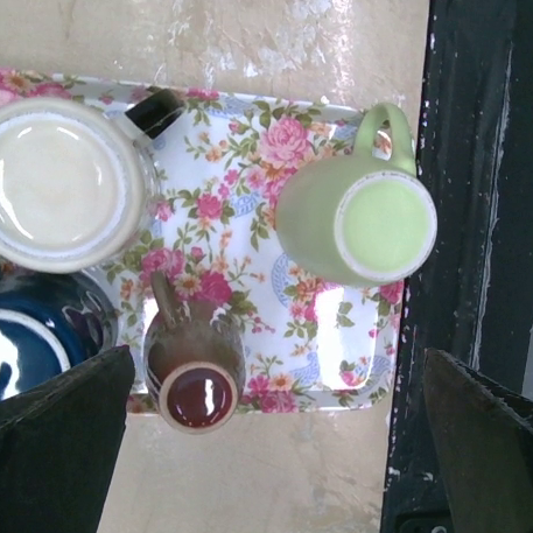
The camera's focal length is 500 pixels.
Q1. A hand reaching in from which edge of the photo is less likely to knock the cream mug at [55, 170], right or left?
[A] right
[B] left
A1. [A]

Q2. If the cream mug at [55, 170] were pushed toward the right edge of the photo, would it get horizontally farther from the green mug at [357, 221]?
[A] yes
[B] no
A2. [B]

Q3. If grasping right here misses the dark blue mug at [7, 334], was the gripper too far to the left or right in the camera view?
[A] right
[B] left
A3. [A]

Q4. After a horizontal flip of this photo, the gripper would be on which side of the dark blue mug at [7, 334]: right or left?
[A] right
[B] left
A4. [B]

